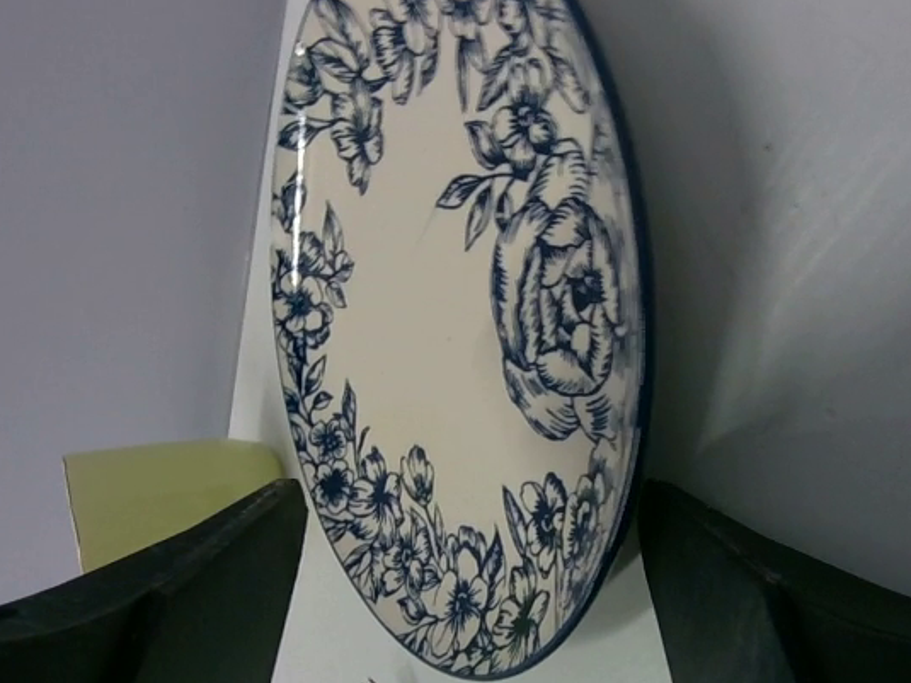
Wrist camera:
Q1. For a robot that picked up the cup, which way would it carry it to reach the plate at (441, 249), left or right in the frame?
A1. Right.

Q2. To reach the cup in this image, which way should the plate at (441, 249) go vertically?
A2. Down.

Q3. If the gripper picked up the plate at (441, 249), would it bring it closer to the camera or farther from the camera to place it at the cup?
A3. Farther.

